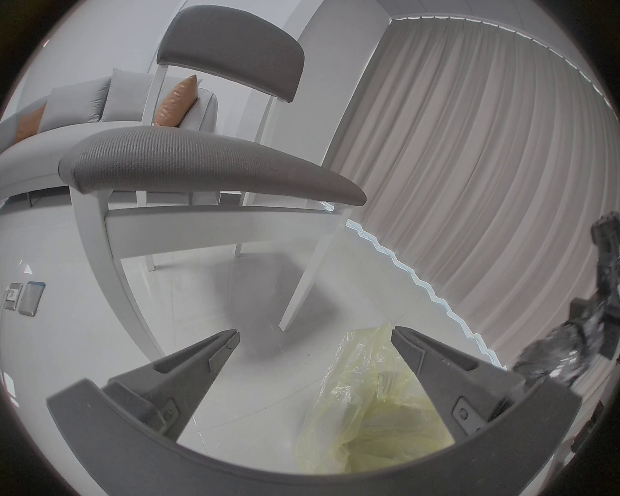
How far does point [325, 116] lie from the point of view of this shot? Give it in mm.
1592 mm
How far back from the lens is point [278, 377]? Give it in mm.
361 mm
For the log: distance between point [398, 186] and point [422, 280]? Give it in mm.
825 mm
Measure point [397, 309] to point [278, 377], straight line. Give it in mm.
690 mm
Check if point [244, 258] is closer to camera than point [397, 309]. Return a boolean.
true
